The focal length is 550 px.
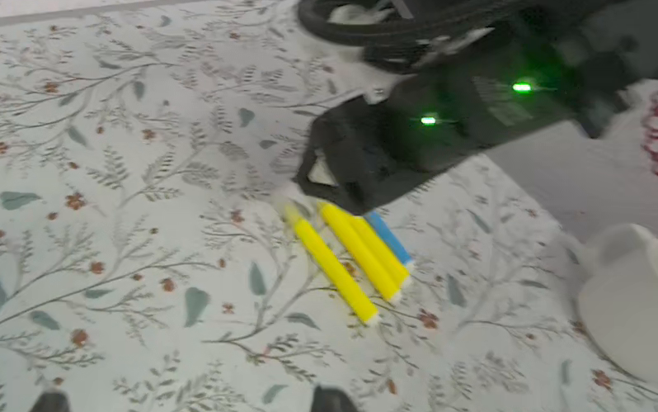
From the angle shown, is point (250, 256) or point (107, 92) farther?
point (107, 92)

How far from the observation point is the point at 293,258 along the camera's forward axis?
1.607ft

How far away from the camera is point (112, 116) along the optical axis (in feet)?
1.613

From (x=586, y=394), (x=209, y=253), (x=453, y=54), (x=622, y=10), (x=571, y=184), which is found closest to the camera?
(x=622, y=10)

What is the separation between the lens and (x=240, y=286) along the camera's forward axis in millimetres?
448

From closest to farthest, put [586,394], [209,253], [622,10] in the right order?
[622,10]
[209,253]
[586,394]

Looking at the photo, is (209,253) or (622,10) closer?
(622,10)

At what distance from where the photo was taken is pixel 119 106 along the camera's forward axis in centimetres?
50.3

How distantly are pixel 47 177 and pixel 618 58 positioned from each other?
1.269 feet

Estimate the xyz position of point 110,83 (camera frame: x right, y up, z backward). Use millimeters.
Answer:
(-219, 113, -516)

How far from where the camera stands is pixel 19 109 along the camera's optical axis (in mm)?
447

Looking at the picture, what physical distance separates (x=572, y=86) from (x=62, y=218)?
1.138 ft

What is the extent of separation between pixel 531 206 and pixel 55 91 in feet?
1.729

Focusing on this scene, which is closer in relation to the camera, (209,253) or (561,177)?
(209,253)

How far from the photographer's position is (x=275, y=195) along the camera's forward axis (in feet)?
1.717

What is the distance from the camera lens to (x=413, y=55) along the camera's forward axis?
33.9 centimetres

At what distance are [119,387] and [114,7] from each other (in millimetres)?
439

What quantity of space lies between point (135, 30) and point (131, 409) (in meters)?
0.391

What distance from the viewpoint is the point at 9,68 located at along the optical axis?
1.539 feet

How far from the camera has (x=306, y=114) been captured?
619 millimetres

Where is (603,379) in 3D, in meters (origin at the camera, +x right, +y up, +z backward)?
(0.227, -0.132, -0.575)

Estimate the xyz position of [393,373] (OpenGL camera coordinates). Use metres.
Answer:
(0.043, -0.115, -0.469)

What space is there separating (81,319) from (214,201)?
0.154 m
